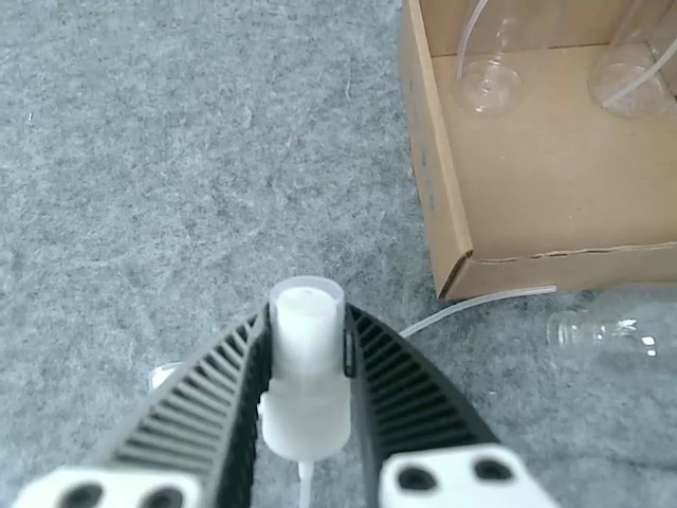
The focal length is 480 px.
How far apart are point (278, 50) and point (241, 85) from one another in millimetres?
41

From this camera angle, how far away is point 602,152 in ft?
0.985

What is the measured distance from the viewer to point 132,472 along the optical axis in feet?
0.249

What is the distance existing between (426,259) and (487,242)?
0.123 feet

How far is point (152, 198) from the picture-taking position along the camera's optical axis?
30.0 centimetres

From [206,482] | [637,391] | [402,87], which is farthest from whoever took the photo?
[402,87]

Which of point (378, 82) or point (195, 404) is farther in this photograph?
point (378, 82)

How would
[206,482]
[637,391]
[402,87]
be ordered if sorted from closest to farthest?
[206,482] → [637,391] → [402,87]

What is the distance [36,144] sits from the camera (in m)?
0.327

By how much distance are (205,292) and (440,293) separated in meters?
0.129

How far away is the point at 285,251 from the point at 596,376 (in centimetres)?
17.3

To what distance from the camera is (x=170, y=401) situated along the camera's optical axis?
3.79 inches

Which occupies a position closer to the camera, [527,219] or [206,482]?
[206,482]

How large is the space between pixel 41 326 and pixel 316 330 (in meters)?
0.214

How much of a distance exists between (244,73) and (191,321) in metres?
0.186

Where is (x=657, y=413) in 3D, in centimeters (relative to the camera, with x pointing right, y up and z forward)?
(14.9, -7.2, 22.2)

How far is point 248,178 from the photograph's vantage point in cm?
30.1

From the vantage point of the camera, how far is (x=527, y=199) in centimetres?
28.9

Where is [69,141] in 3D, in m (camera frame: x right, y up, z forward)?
(-0.182, 0.080, 0.325)

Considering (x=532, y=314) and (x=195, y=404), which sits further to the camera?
(x=532, y=314)

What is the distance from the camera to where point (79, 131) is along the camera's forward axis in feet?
1.077

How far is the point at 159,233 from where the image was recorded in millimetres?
289

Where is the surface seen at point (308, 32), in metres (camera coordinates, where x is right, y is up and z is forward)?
(-0.022, 0.170, 0.359)
